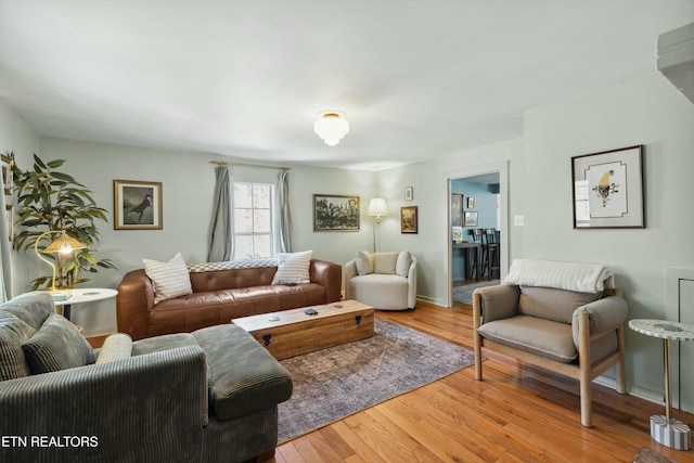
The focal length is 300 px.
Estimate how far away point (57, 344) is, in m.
1.382
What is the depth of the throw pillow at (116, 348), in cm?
174.6
